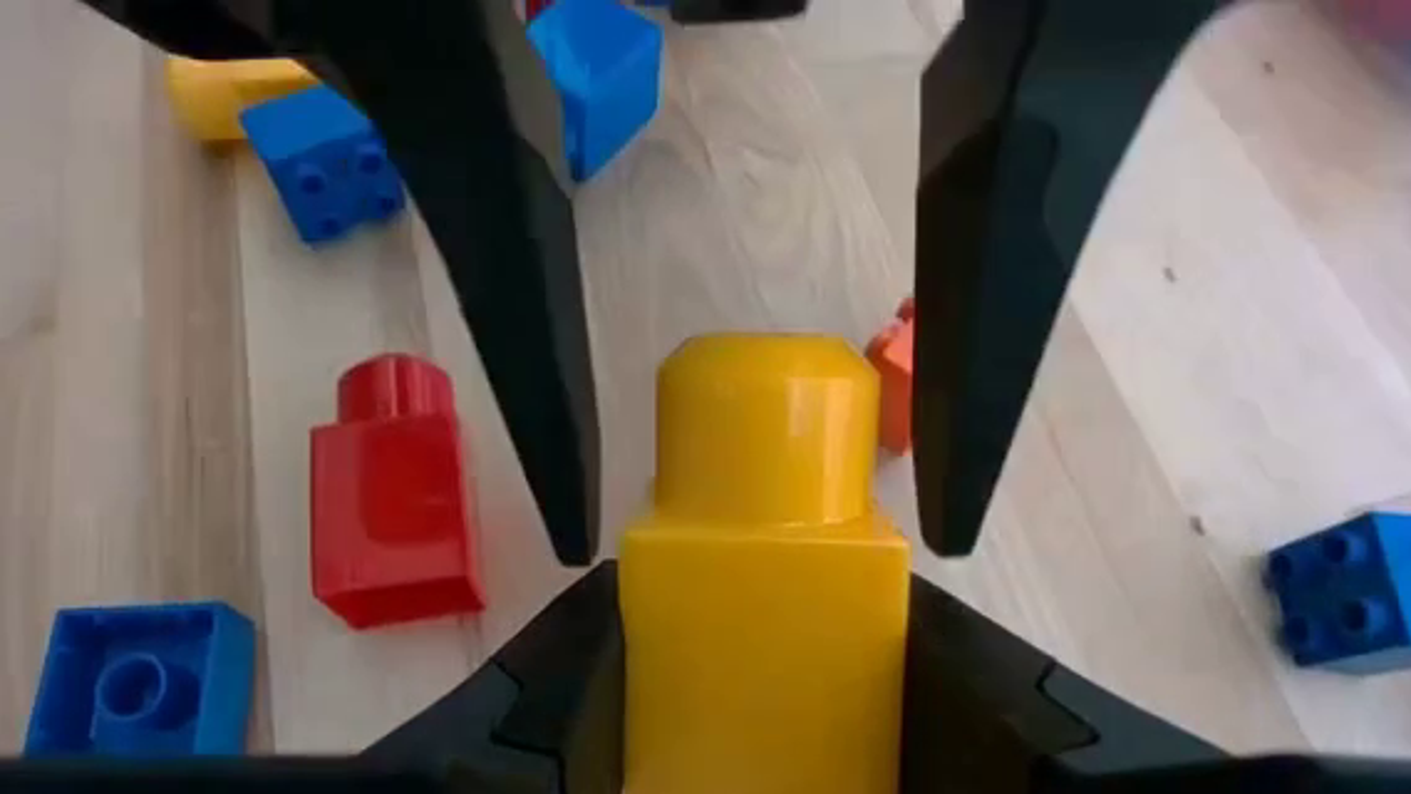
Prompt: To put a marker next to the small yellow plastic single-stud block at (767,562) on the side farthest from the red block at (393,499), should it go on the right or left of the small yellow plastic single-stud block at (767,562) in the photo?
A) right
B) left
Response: A) right

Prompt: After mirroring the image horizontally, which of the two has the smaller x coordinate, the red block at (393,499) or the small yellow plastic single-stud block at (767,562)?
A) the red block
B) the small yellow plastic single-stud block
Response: B) the small yellow plastic single-stud block

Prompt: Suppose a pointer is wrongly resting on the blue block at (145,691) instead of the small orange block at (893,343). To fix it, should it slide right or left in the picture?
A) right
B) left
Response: A) right

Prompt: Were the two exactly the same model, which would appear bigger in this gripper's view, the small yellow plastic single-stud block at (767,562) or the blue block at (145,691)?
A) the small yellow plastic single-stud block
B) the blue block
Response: A) the small yellow plastic single-stud block

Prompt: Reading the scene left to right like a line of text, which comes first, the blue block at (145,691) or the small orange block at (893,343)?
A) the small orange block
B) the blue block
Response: B) the blue block

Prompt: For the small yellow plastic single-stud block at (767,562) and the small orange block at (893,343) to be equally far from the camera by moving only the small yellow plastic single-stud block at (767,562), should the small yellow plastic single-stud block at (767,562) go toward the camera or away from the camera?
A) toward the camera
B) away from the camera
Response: B) away from the camera

